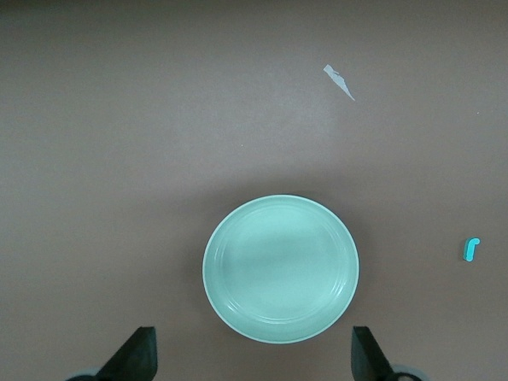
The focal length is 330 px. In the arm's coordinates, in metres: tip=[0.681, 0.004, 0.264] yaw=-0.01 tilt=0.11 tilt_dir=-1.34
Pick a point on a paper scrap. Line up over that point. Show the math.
Paper scrap: at (329, 70)
Spot straight below the gripper: (262, 216)
Offset right in the image: about 0.086 m
Offset up in the image: about 0.179 m
Image right, in the arm's axes = (cos(yaw), sin(yaw)) = (cos(-0.01), sin(-0.01)) = (1.000, -0.010)
Image up, in the arm's axes = (-sin(yaw), cos(yaw)) = (0.010, 1.000)
Move = offset right * image right + offset up * image up = 0.086 * (1.000, -0.010) + 0.179 * (0.010, 1.000) = (0.088, 0.178) m
Goal = tip + move = (0.681, 0.004) + (0.088, 0.178) = (0.769, 0.182) m
Distance to move = sqrt(0.088^2 + 0.178^2) = 0.199 m
Lined up before the move (within 0.02 m)? 0.199 >= 0.02, so no
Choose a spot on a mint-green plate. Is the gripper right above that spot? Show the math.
Mint-green plate: at (282, 258)
Spot straight below the gripper: (262, 216)
Offset right in the image: about 0.026 m
Offset up in the image: about -0.058 m
Image right, in the arm's axes = (cos(yaw), sin(yaw)) = (cos(-0.01), sin(-0.01)) = (1.000, -0.010)
Image up, in the arm's axes = (-sin(yaw), cos(yaw)) = (0.010, 1.000)
Move = offset right * image right + offset up * image up = 0.026 * (1.000, -0.010) + (-0.058) * (0.010, 1.000) = (0.025, -0.058) m
Goal = tip + move = (0.681, 0.004) + (0.025, -0.058) = (0.706, -0.054) m
Distance to move = sqrt(0.025^2 + (-0.058)^2) = 0.063 m
Lined up (within 0.02 m)? 0.063 >= 0.02, so no
